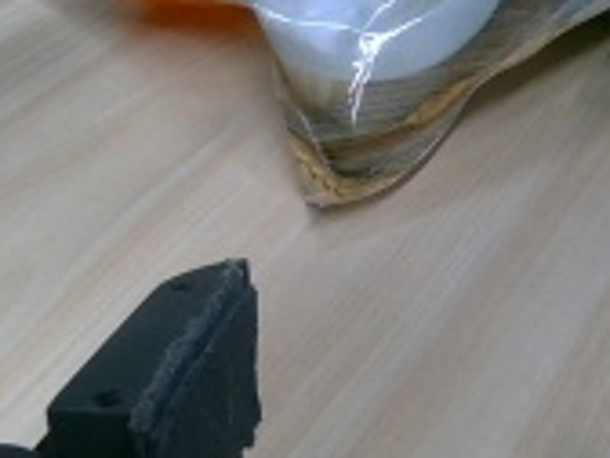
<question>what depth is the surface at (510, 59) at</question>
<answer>0.224 metres.</answer>
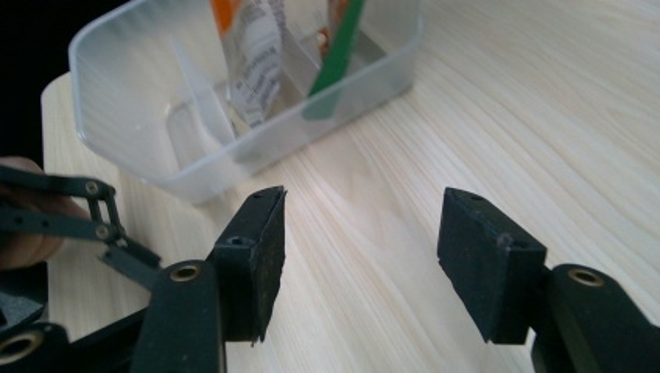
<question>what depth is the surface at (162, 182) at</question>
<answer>0.222 metres.</answer>
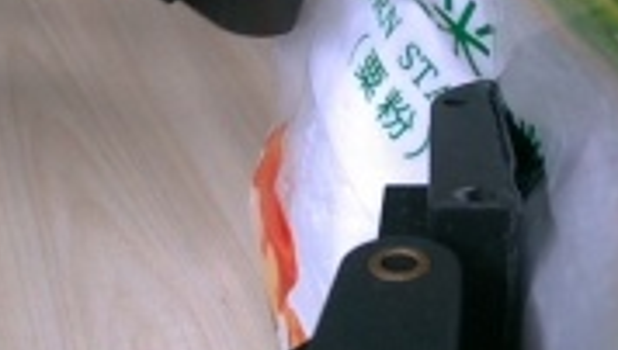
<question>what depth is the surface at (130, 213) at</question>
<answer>0.246 metres.</answer>
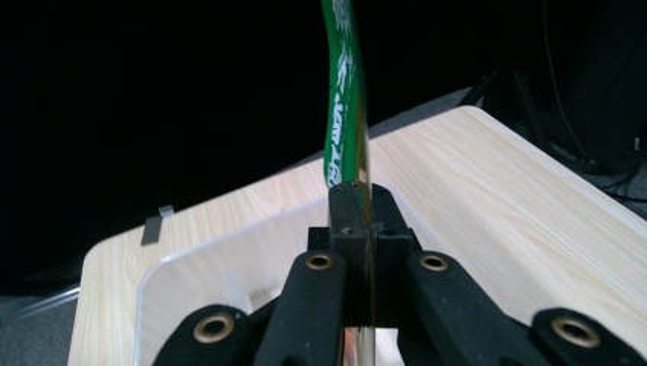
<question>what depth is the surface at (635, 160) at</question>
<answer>1.154 metres.</answer>
